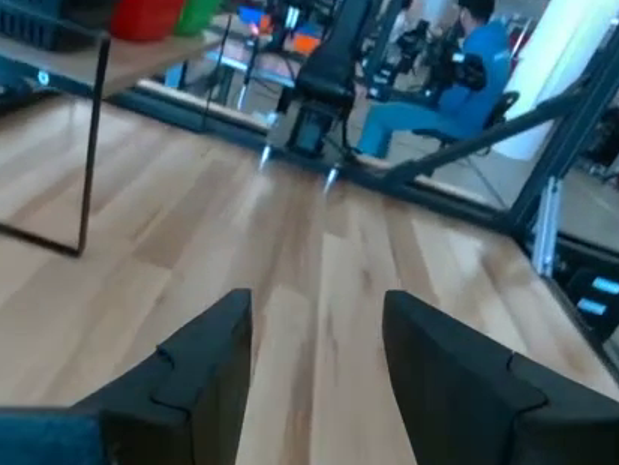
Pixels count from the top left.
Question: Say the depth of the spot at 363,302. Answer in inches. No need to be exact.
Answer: 19 inches

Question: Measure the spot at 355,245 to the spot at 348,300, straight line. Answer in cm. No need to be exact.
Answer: 13 centimetres

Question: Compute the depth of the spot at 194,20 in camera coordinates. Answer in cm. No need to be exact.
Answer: 56 centimetres

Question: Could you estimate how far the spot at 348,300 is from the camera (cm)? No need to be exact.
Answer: 47 centimetres

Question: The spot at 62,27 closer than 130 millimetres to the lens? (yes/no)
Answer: No

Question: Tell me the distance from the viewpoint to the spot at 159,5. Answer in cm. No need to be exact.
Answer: 46 centimetres

